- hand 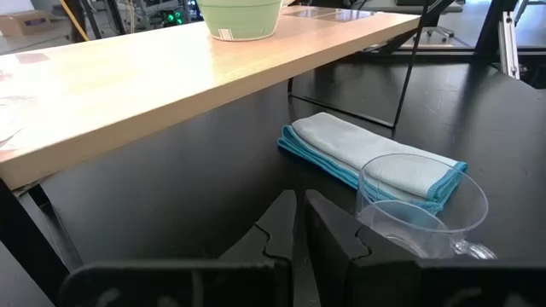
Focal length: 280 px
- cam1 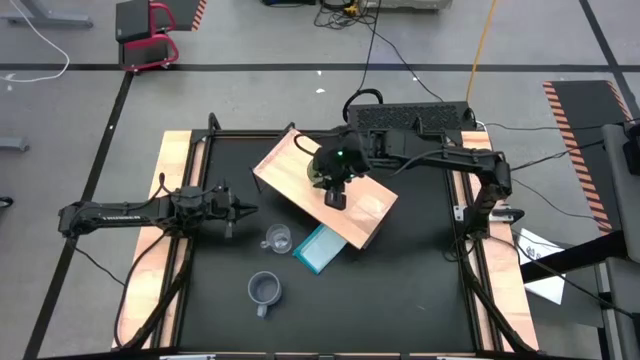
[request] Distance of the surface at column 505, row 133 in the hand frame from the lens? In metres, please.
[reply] 0.373
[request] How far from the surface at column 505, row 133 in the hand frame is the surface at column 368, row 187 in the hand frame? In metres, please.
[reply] 0.249
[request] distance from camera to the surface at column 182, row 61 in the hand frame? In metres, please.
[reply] 0.195
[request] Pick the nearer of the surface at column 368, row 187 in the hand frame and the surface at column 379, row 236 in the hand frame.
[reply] surface at column 379, row 236 in the hand frame
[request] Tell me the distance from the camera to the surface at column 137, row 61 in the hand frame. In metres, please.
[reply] 0.201
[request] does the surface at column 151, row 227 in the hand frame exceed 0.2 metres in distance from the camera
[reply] Yes
